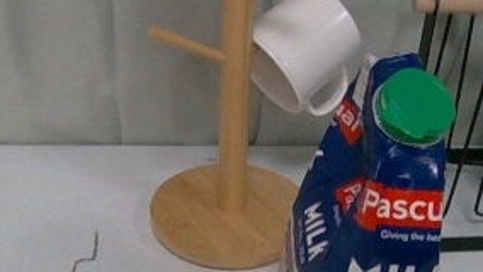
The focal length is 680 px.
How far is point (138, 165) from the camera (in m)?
0.606
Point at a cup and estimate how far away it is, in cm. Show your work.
Location: (308, 46)
Opposite edges: (265, 95), (348, 12)
Apparent size = sqrt((348 - 265)**2 + (95 - 12)**2) = 117 px
Real size ~ 8.4 cm
Depth = focal length * real size / apparent size = 680 * 8.4 / 117 = 48.8 cm
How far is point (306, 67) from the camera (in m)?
0.464
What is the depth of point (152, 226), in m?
0.513
